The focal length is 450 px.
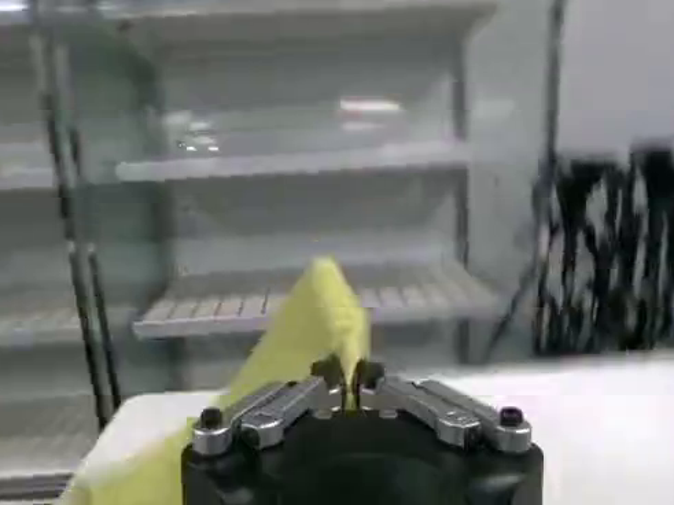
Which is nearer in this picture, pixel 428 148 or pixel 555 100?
pixel 555 100

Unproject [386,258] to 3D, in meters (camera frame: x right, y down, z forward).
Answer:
(0.155, 0.020, 1.448)

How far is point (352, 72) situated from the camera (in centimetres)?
135.7

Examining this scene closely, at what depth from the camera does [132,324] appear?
1058 mm

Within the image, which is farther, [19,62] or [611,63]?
[611,63]

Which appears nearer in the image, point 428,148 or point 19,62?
point 428,148

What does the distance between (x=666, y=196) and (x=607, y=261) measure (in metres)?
0.328

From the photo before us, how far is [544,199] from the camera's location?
965 mm

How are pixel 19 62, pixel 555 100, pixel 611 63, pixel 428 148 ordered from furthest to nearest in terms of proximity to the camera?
pixel 611 63, pixel 19 62, pixel 428 148, pixel 555 100

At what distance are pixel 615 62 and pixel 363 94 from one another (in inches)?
37.60

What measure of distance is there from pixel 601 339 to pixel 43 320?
1455mm

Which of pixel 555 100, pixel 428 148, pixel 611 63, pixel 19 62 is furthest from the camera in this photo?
pixel 611 63

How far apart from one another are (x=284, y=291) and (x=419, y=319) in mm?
367

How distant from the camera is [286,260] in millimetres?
1412

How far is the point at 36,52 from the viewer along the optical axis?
2.707 feet

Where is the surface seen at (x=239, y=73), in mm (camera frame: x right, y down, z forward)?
(-287, -526, 1324)

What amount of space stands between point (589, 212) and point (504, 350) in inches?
19.94

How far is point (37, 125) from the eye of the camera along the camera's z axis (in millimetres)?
1232

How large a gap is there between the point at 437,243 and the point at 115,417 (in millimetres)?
1098

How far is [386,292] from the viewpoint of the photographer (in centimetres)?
120.6

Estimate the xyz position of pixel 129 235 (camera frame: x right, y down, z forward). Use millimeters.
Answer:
(-513, -42, 1100)

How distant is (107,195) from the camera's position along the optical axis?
0.989m

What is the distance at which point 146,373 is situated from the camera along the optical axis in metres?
1.133
